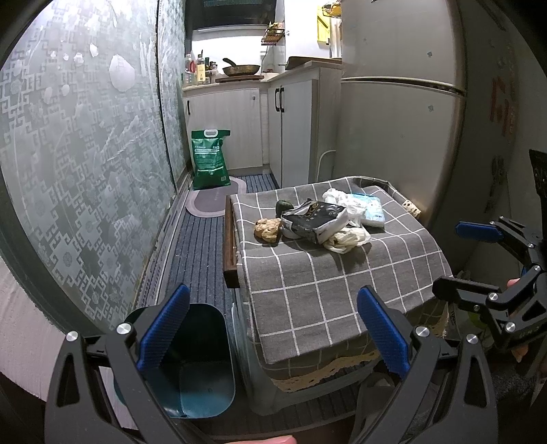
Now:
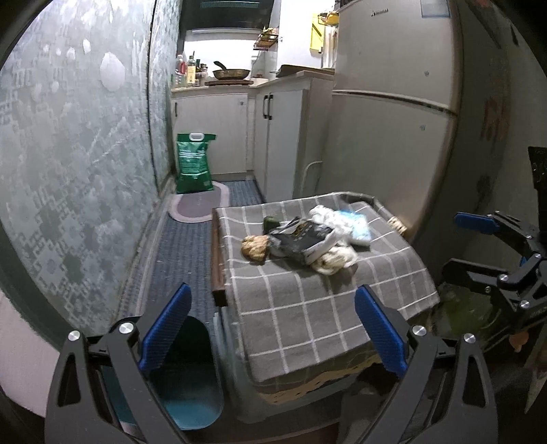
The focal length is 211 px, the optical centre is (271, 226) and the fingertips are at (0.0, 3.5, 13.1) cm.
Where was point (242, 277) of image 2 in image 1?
[253, 257]
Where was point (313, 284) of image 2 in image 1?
[325, 263]
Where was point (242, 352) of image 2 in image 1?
[253, 333]
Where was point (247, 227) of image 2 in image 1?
[260, 212]
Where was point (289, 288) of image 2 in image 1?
[300, 267]
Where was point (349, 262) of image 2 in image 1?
[362, 241]
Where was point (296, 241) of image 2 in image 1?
[308, 221]
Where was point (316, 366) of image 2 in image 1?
[329, 348]
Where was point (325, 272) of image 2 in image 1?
[337, 251]
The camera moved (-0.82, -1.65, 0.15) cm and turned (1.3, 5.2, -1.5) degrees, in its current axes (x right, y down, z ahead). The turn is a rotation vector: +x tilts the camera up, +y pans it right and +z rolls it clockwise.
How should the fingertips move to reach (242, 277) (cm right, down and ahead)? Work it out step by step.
Same point in image 1: (253, 257)
Lens distortion: too large to triangulate
Depth ~ 20.9 cm
Right of the camera ~ -3.0 cm
Down from the camera ~ 5.2 cm
Offset = (right, down, depth) - fingertips = (-3.0, 5.2, 20.9) - (0.0, 3.5, 13.1) = (-3.0, 1.7, 7.8) cm
Between the fingers? no
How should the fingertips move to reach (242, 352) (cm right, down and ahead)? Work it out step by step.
Same point in image 1: (253, 333)
Lens distortion: too large to triangulate
Depth ~ 17.1 cm
Right of the camera ~ -2.7 cm
Down from the camera ~ 11.9 cm
Offset = (right, down, depth) - fingertips = (-2.7, 11.9, 17.1) - (0.0, 3.5, 13.1) = (-2.7, 8.4, 4.0) cm
Between the fingers? no
